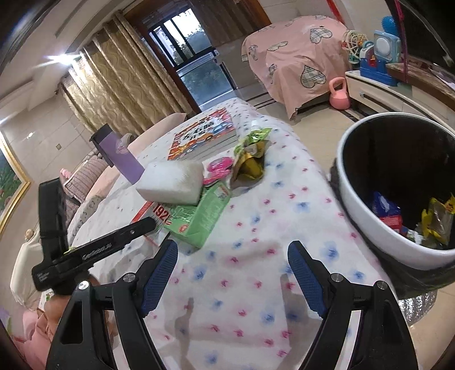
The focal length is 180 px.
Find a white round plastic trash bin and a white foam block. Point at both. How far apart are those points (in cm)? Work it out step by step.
White round plastic trash bin: pixel (366, 213), depth ≈ 10.0 cm
White foam block: pixel (170, 182), depth ≈ 18.9 cm
Offset in the image plane ≈ 17.1 cm
Depth offset = 18.9 − 10.0 = 8.9 cm
Total distance = √(offset in the image plane² + depth offset²) = √(17.1² + 8.9²) = 19.3 cm
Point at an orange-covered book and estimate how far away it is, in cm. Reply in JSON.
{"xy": [203, 136], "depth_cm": 35.1}
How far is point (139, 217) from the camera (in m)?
0.209
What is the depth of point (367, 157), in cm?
18.9
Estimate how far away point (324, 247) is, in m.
0.128
